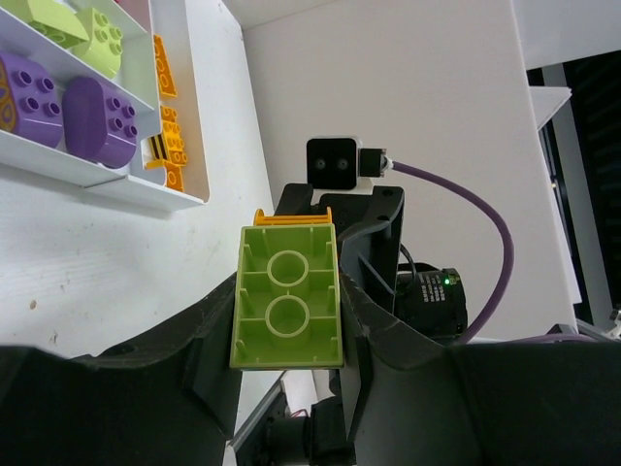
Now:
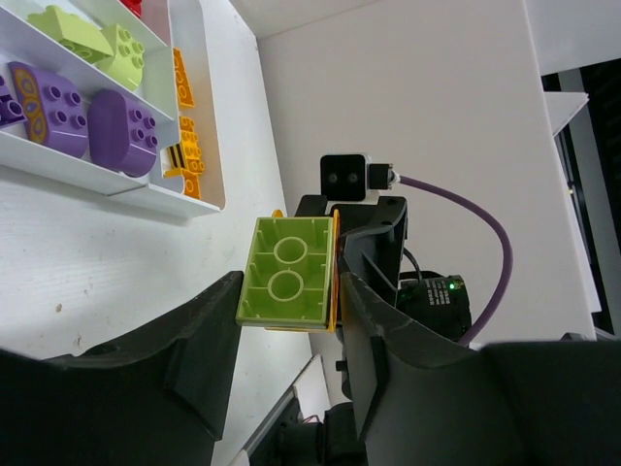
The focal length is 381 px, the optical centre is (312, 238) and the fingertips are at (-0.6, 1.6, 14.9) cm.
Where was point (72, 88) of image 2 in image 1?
[44, 74]
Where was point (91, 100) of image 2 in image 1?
[66, 87]
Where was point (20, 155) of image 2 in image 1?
out of view
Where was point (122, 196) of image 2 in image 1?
[100, 188]
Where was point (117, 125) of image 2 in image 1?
[94, 114]
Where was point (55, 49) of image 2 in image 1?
[26, 32]
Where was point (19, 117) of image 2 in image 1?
out of view
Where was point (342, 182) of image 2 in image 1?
[330, 168]
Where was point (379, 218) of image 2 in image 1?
[375, 212]
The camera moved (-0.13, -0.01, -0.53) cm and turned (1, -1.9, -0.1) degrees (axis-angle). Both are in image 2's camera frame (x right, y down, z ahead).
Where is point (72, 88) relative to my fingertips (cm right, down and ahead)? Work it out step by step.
In image 1: (44, 74)
Lens distortion: small
With the camera's turn undone = (44, 74) rotated by (-1, 1.9, 0.1) degrees = (65, 85)
Parallax in x = 65 - 72 = -7 px, too small to triangulate
Estimated depth: about 26.4 cm
Right of the camera: about -16.9 cm
Down from the camera: about -10.5 cm
From the fingertips = (right, down, depth) - fingertips = (-16.9, -10.5, 26.4) - (-0.6, 1.6, 14.9) = (-16.3, -12.1, 11.5) cm
Between the fingers? no
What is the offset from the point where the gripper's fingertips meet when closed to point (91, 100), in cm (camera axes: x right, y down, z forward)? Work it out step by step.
In image 1: (66, 87)
Lens distortion: small
With the camera's turn undone = (66, 87) rotated by (-1, 1.9, 0.1) degrees = (85, 97)
Parallax in x = 85 - 91 = -6 px, too small to triangulate
Estimated depth: about 29.9 cm
Right of the camera: about -17.6 cm
Down from the camera: about -11.0 cm
From the fingertips = (right, down, depth) - fingertips = (-17.6, -11.0, 29.9) - (-0.6, 1.6, 14.9) = (-17.0, -12.6, 15.0) cm
Between the fingers? no
